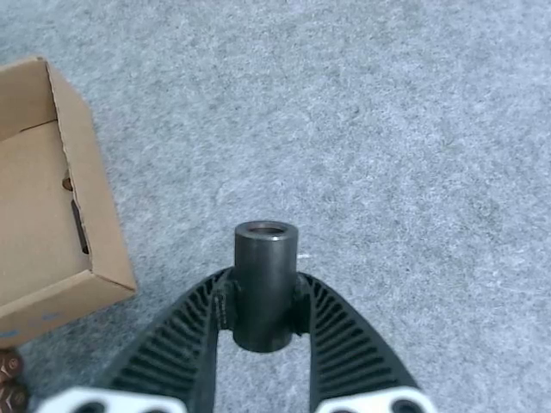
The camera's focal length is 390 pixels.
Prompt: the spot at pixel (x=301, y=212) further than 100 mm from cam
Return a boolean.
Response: true

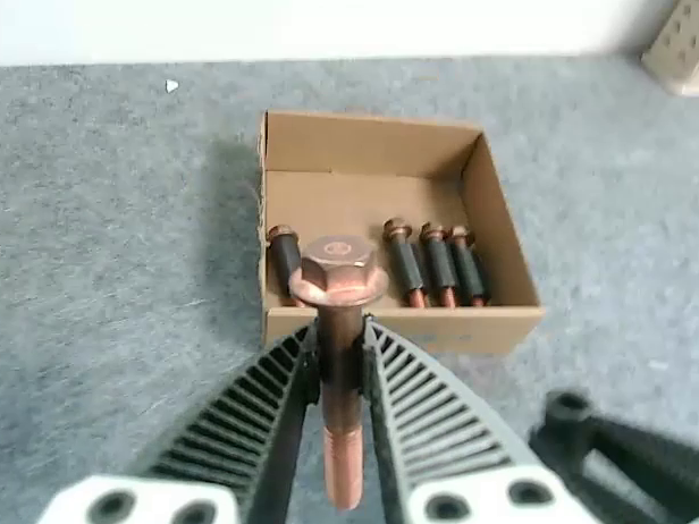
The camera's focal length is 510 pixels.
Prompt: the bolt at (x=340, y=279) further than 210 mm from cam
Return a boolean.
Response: false

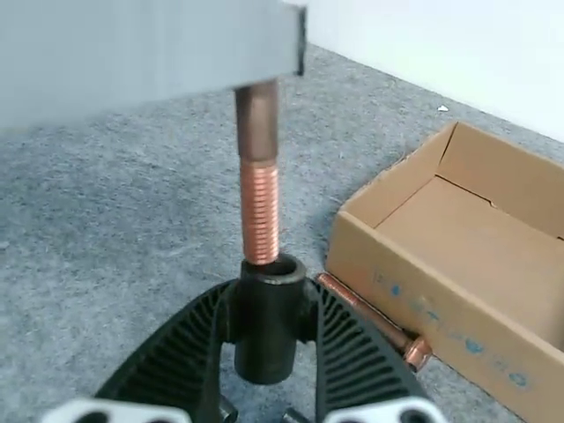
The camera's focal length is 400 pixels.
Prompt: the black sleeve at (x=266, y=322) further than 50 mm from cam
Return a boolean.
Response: true

